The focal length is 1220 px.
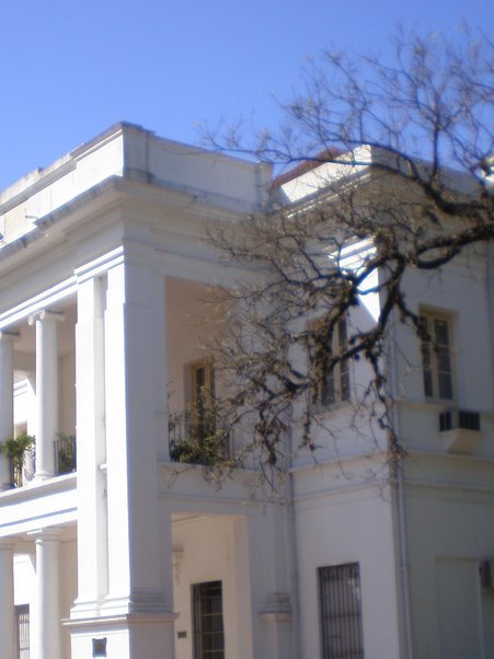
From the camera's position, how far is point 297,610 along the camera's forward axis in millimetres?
20902

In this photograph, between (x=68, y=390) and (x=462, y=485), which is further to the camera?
(x=68, y=390)

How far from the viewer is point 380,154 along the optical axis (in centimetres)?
1929

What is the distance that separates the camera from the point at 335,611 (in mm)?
20364

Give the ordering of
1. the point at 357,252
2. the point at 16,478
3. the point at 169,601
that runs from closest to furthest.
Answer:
the point at 357,252, the point at 169,601, the point at 16,478

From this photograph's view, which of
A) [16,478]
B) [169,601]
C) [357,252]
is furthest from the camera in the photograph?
[16,478]

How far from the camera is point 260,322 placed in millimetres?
14687

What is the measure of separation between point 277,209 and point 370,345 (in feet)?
26.1

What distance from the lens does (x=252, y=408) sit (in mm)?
14924

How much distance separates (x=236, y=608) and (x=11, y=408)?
6059mm

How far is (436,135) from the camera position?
47.6 ft

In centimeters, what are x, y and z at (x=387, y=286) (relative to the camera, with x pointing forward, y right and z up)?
(1420, 163, 50)

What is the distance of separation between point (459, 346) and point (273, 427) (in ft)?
26.2

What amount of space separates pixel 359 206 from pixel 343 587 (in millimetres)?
7535

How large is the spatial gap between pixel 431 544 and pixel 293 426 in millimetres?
3256

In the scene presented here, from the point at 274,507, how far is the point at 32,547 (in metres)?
5.96

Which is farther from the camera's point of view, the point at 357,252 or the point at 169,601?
the point at 169,601

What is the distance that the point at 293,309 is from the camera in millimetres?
15772

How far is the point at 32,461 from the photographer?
23699 mm

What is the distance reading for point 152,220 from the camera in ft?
68.3

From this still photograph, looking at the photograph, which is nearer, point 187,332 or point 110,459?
point 110,459

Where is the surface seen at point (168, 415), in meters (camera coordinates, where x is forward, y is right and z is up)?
(20.50, -1.33, -1.45)

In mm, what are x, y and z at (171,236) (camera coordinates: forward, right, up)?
(21143, -1299, 1587)
